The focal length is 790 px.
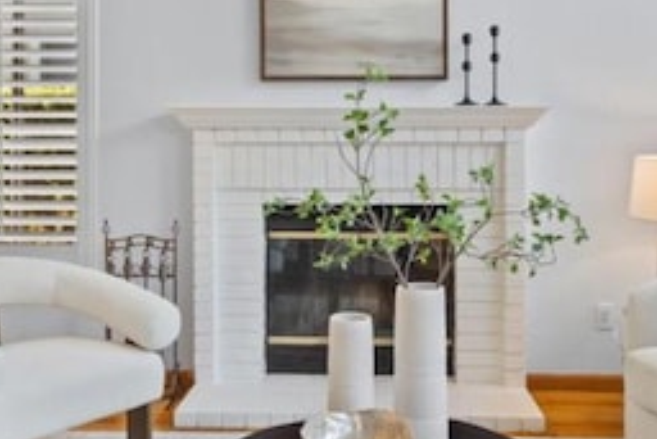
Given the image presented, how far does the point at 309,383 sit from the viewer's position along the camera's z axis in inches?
146

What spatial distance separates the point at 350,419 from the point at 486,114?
1.97 m

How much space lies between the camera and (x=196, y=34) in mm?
3777

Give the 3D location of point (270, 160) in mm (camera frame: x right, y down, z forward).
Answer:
(-264, -279, 3649)

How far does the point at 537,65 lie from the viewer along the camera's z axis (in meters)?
3.69

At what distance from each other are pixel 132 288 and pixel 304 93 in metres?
1.33

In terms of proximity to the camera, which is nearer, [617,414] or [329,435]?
[329,435]

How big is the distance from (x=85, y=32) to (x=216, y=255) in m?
1.25

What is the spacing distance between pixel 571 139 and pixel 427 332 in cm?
205

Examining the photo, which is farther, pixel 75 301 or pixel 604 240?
pixel 604 240

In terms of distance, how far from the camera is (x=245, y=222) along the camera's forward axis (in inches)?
146

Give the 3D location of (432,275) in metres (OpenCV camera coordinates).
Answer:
(0.50, 0.26, 3.75)

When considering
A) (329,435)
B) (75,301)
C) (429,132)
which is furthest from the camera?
(429,132)

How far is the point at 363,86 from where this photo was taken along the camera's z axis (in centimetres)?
367

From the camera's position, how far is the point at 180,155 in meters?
3.83

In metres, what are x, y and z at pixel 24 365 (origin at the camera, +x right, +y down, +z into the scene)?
(-0.99, 0.47, 2.64)

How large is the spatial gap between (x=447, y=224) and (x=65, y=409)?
1.41 metres

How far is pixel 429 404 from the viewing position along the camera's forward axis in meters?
1.98

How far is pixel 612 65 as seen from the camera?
3.67 meters

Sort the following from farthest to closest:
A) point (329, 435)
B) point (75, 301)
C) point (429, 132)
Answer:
1. point (429, 132)
2. point (75, 301)
3. point (329, 435)

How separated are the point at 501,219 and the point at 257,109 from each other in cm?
121

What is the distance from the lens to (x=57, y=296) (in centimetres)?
300

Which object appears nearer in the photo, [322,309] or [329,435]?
[329,435]
